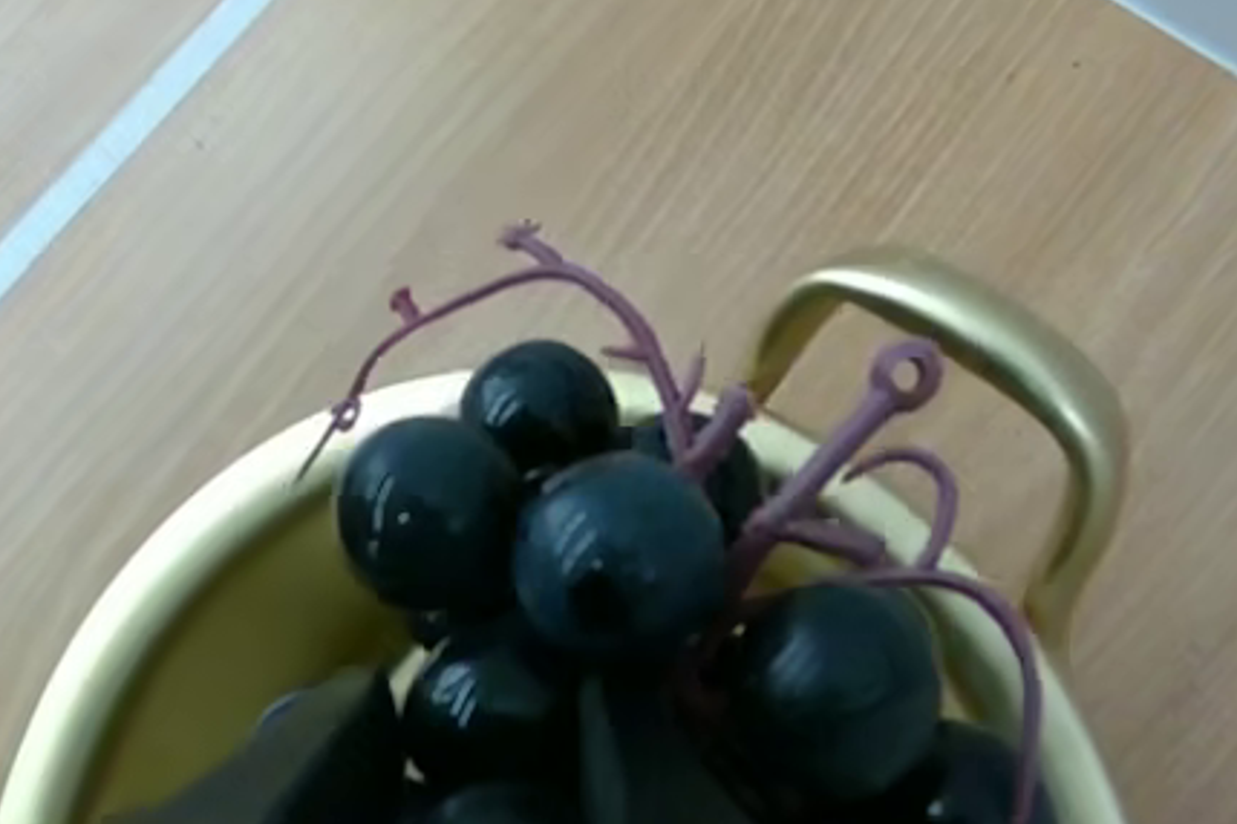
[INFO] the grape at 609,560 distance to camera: 11 centimetres
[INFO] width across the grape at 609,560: 2 centimetres
